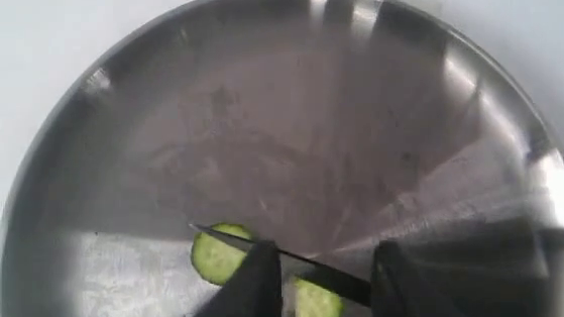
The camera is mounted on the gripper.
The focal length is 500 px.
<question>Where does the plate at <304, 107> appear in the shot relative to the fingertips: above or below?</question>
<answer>above</answer>
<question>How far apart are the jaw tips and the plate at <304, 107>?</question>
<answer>0.14 metres</answer>
